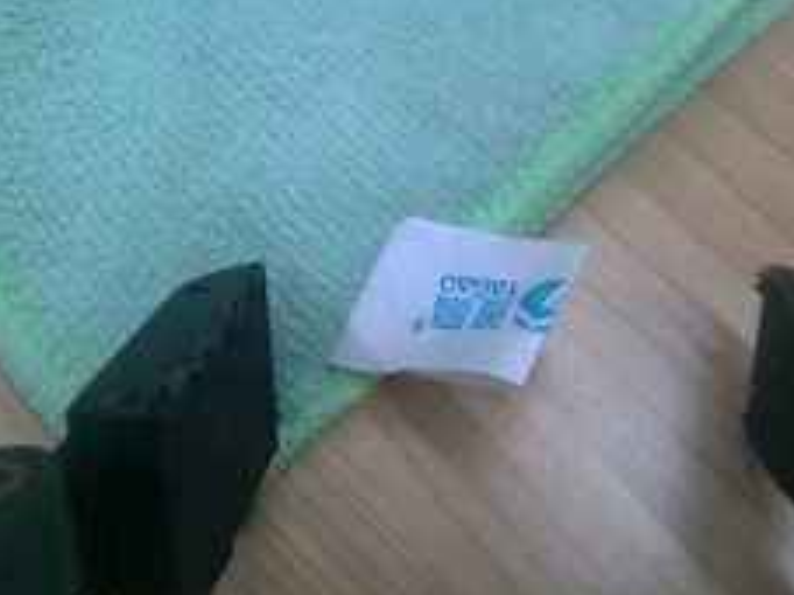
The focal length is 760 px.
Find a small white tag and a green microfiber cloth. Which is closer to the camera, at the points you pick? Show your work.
Small white tag: pixel (459, 299), depth ≈ 9.0 cm
Green microfiber cloth: pixel (162, 64), depth ≈ 12.7 cm
Comparison: 9.0 < 12.7
Closer to the camera: small white tag
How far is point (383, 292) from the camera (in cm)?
9.3
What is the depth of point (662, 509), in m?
0.101
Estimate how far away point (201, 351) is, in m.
0.073
